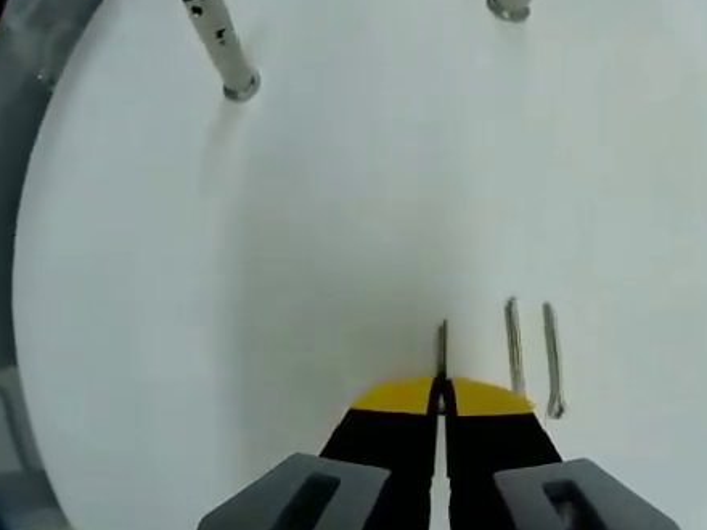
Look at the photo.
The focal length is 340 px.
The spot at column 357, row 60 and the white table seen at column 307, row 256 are 9 centimetres apart.
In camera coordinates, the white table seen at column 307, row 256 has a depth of 13 centimetres.
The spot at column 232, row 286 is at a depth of 13 centimetres.
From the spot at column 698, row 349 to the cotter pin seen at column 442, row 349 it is 16 centimetres.
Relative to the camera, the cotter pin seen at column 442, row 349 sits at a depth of 13 centimetres.
